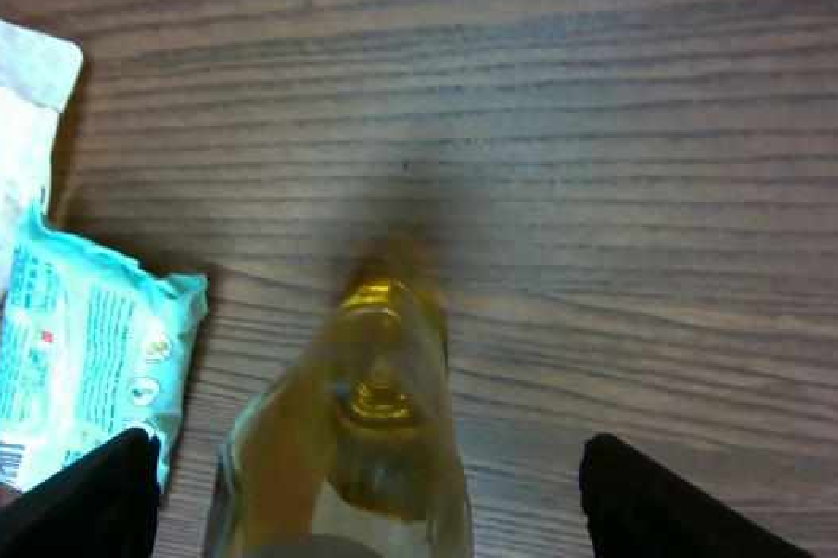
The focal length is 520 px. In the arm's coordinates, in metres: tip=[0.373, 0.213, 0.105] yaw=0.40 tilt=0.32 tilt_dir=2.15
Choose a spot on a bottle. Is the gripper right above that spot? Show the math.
Bottle: pixel (341, 485)
Where the gripper would land: (382, 458)
Offset right in the picture: about -0.005 m
Offset up in the picture: about 0.007 m (measured in the arm's xy plane; from this camera angle, the point appears below the landing spot)
Picture right, in the arm's axes = (cos(yaw), sin(yaw)) = (cos(0.40), sin(0.40)) = (0.921, 0.389)
Picture up, in the arm's axes = (-sin(yaw), cos(yaw)) = (-0.389, 0.921)
Move = offset right * picture right + offset up * picture up = -0.005 * (0.921, 0.389) + 0.007 * (-0.389, 0.921) = (-0.007, 0.005) m
Target = tip + move = (0.373, 0.213) + (-0.007, 0.005) = (0.366, 0.218) m
Length of the move = sqrt((-0.007)^2 + 0.005^2) = 0.009 m
Lined up (within 0.02 m)? 0.009 < 0.02, so yes
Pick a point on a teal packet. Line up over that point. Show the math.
Teal packet: pixel (99, 320)
Where the gripper would land: (382, 458)
Offset right in the picture: about -0.106 m
Offset up in the picture: about 0.007 m
Picture right, in the arm's axes = (cos(yaw), sin(yaw)) = (cos(0.40), sin(0.40)) = (0.921, 0.389)
Picture up, in the arm's axes = (-sin(yaw), cos(yaw)) = (-0.389, 0.921)
Move = offset right * picture right + offset up * picture up = -0.106 * (0.921, 0.389) + 0.007 * (-0.389, 0.921) = (-0.100, -0.035) m
Target = tip + move = (0.373, 0.213) + (-0.100, -0.035) = (0.273, 0.178) m
Length of the move = sqrt((-0.100)^2 + (-0.035)^2) = 0.106 m
Lined up already (within 0.02 m)? 0.106 >= 0.02, so no
